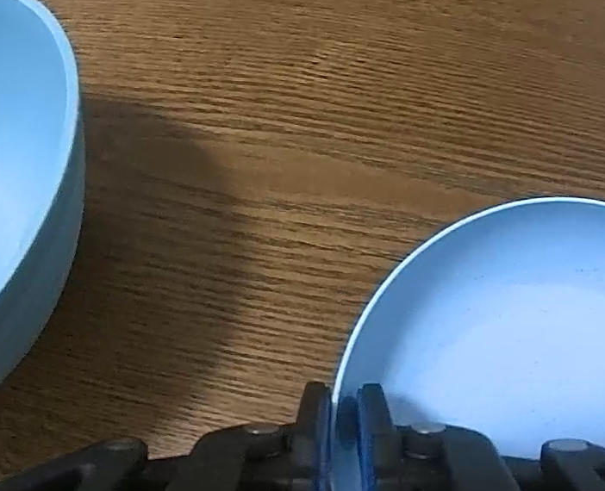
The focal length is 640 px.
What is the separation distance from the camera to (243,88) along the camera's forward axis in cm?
24.6

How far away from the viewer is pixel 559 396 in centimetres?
17.8

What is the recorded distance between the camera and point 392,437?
0.379ft

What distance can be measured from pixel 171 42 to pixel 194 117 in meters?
0.045

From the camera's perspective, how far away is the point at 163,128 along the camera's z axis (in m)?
0.237

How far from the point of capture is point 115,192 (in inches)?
8.76

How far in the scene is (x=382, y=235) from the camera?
21.4cm

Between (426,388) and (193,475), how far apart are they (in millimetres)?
105

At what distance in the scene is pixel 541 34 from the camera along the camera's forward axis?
0.876ft

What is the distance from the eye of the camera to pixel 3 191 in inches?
8.13

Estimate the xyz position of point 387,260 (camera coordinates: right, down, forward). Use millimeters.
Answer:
(28, 5, 210)

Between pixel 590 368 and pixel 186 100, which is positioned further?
pixel 186 100

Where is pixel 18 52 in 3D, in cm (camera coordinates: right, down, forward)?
(-8.9, -5.9, 18.0)

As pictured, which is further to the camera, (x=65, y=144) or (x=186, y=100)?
(x=186, y=100)

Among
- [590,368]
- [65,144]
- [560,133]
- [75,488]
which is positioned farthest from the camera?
[560,133]

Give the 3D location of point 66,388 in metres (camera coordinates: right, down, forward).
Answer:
(-0.074, 0.044, 0.187)

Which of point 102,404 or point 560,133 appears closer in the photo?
point 102,404

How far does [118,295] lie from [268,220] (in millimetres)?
56

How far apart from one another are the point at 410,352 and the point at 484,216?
45mm

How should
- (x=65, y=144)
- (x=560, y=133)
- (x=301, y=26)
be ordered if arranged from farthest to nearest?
(x=301, y=26), (x=560, y=133), (x=65, y=144)

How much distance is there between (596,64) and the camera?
0.850 ft

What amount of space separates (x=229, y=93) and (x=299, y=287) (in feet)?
0.287
